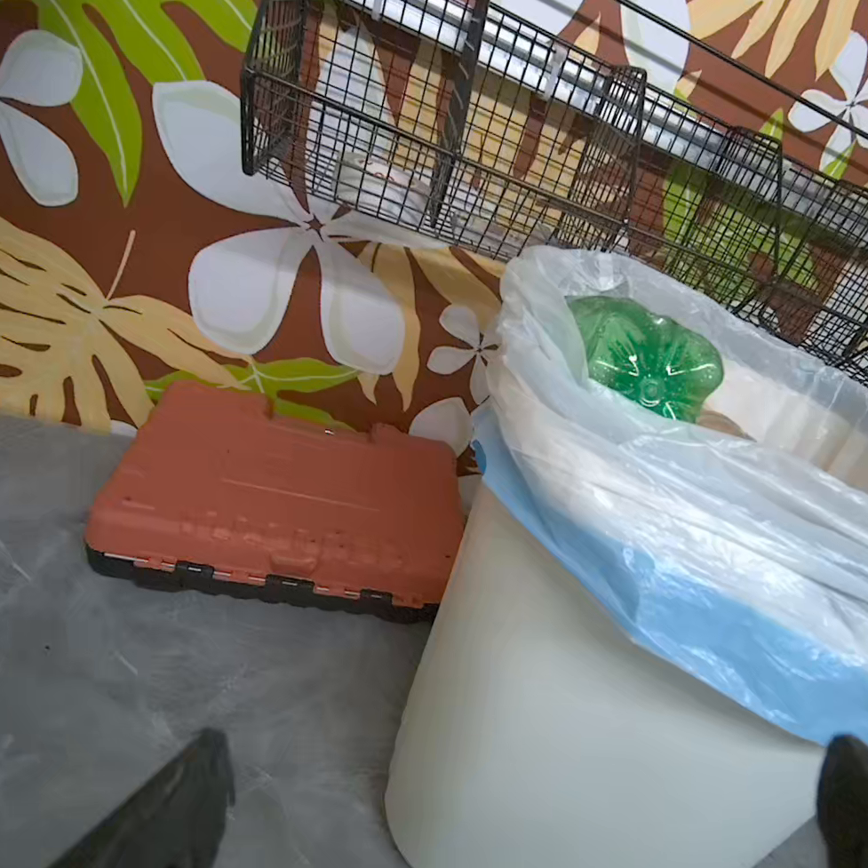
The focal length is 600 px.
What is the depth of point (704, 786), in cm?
25.7
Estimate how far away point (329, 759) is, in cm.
37.4
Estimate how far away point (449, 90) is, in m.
0.463
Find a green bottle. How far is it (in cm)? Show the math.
Pixel: (651, 359)
Edges: (573, 316), (711, 393)
Size in the image = sqrt((711 - 573)^2 + (393 - 316)^2) = 158 px
Actual size ≈ 5.8 cm
Depth = focal length * actual size / size in the image = 600 * 5.8 / 158 = 22.0 cm
